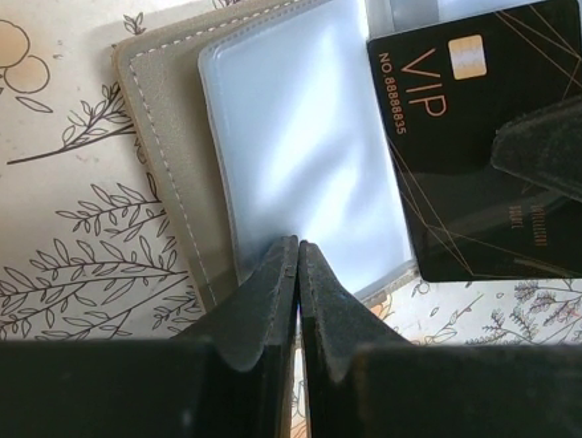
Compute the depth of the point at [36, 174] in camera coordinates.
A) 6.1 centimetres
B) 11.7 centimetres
B
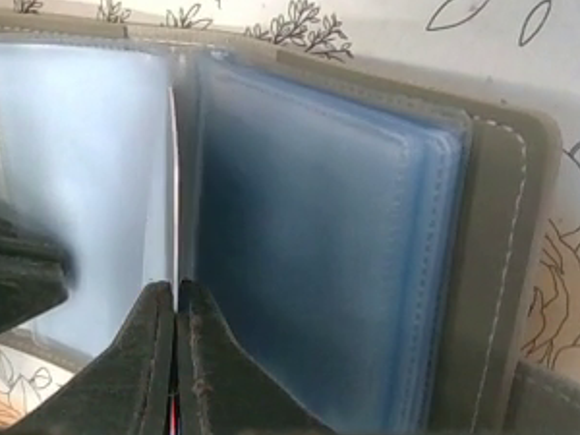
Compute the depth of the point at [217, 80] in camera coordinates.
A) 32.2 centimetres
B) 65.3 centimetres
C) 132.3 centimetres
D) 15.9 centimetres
D
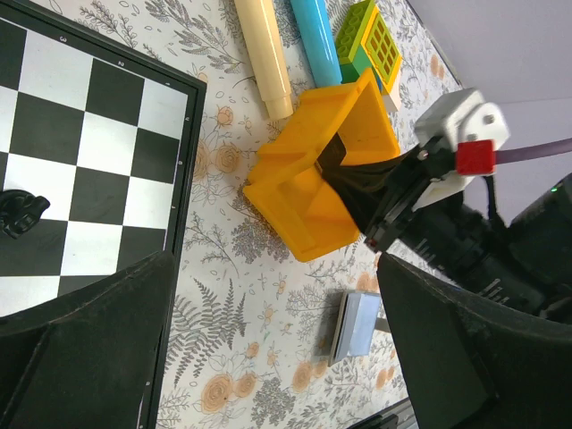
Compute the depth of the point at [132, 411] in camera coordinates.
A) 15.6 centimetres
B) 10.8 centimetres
B
